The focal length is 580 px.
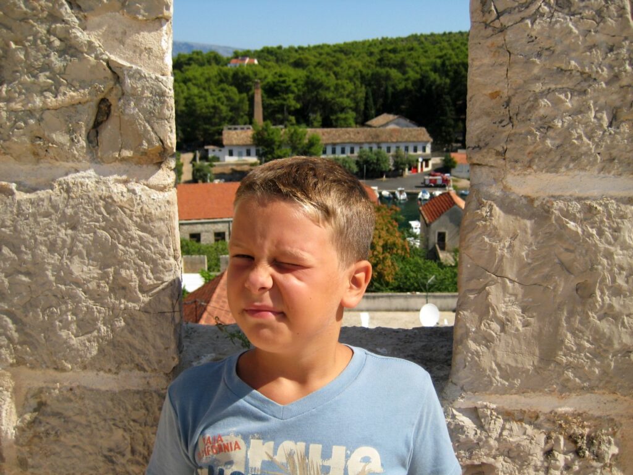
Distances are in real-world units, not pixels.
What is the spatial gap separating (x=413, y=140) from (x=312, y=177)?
153 ft

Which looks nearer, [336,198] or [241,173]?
[336,198]

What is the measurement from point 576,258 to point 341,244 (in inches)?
20.6

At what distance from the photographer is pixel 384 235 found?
59.6ft

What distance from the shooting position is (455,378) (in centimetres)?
139

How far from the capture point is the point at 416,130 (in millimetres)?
46781

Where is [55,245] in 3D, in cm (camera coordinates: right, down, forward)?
(-62, 2, 138)

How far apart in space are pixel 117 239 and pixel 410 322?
1083 centimetres

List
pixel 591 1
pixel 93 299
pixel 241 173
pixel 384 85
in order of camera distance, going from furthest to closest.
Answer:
pixel 384 85
pixel 241 173
pixel 93 299
pixel 591 1

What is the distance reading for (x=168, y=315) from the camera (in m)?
1.43

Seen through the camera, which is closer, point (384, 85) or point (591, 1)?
point (591, 1)

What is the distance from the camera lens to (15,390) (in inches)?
58.2

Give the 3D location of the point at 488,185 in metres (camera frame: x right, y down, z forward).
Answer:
(0.39, -0.12, 1.31)

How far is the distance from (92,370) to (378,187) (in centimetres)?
4044

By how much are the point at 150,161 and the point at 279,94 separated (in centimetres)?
5813

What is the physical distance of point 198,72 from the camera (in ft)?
196

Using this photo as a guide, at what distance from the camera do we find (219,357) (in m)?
1.60

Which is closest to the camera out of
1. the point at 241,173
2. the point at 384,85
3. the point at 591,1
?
the point at 591,1

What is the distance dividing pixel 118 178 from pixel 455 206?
66.9 ft

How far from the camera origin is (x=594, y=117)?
1233 millimetres

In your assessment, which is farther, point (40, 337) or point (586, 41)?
point (40, 337)

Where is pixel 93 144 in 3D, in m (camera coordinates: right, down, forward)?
(-0.53, -0.22, 1.37)

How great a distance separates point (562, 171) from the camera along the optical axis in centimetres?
127
